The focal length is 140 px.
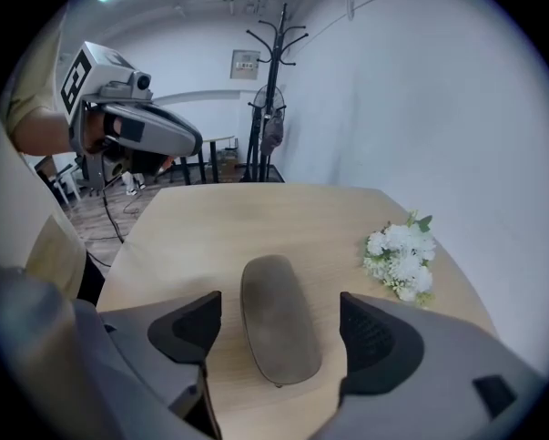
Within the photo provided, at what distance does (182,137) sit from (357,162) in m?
1.07

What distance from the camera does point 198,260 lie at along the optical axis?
23.6 cm

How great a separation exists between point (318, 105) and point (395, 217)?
1.47 m

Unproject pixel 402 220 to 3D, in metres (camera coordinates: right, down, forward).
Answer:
(0.525, -0.004, 0.442)

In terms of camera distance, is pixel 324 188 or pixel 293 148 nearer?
pixel 324 188

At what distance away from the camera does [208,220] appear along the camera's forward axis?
0.33 m

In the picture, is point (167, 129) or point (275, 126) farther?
point (275, 126)

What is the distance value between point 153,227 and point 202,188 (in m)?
0.22

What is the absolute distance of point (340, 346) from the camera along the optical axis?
142mm

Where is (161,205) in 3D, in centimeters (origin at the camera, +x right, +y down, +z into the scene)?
(-34.7, -4.7, 35.9)

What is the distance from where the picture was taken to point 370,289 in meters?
0.22

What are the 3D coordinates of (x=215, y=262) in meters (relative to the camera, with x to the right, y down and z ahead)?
(-0.110, 0.079, 0.239)

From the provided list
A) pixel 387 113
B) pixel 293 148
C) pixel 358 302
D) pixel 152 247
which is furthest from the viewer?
pixel 293 148

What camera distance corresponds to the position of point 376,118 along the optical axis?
24.96 inches

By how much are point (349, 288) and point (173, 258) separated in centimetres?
33.9

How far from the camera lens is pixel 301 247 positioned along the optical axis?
29.0 centimetres

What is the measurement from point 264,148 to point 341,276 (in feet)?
3.28

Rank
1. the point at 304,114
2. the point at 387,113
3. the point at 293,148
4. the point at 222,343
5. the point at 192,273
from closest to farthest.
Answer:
the point at 222,343
the point at 192,273
the point at 387,113
the point at 304,114
the point at 293,148

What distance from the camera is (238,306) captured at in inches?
7.23

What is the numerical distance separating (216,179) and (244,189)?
1632mm

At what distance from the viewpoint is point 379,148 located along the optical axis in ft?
2.18

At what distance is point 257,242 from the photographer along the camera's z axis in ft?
0.95
